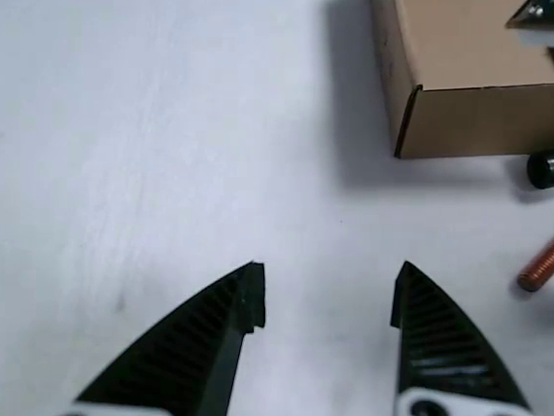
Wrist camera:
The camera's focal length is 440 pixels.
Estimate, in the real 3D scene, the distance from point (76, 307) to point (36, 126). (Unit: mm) roughly 118 millimetres
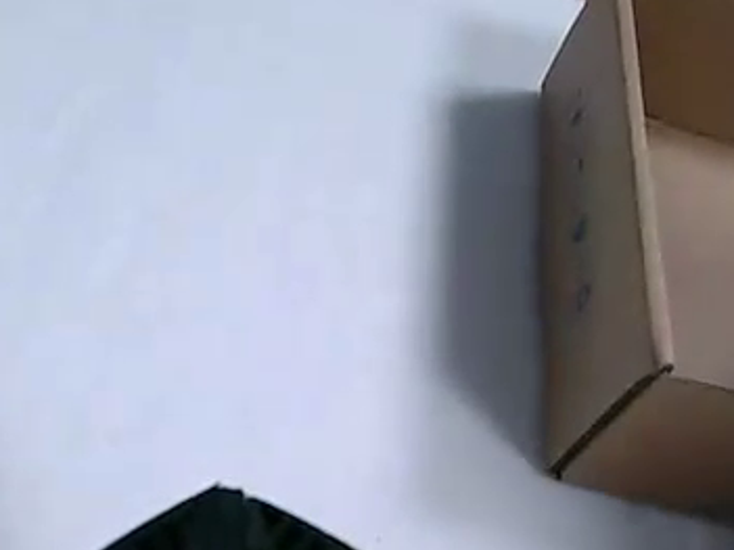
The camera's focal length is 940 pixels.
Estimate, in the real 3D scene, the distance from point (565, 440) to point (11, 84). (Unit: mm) roughly 177 millimetres
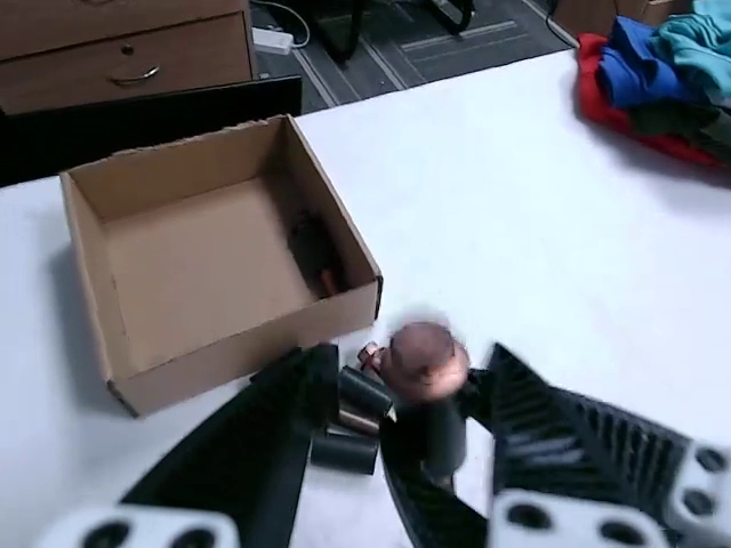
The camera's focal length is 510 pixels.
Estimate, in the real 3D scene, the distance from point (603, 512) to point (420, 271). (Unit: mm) roughly 282 millimetres
